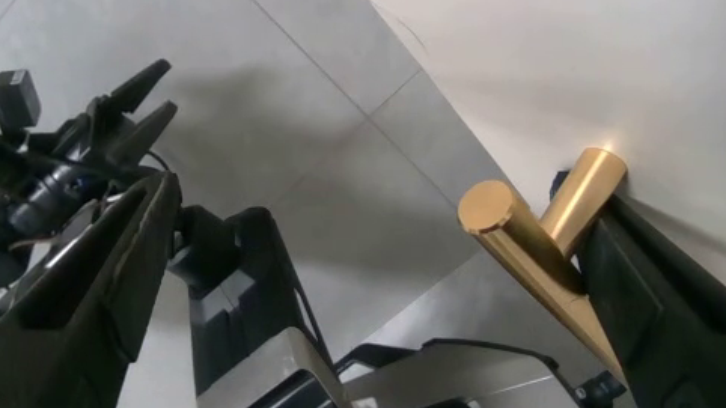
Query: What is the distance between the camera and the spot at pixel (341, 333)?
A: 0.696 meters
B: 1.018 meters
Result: B
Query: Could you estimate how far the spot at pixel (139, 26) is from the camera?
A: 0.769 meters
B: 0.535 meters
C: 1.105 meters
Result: B
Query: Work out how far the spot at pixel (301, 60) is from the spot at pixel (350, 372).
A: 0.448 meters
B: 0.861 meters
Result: A
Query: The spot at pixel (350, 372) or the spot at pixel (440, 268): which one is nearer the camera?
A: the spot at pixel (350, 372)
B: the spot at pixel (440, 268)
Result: A
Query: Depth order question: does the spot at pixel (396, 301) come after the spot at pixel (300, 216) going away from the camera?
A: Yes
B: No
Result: A
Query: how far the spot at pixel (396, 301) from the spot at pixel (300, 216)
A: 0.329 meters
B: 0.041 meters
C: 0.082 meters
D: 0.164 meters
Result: A
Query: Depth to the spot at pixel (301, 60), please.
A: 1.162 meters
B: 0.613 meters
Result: B
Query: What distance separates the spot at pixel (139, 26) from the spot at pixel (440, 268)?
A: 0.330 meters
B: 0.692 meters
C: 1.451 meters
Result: B
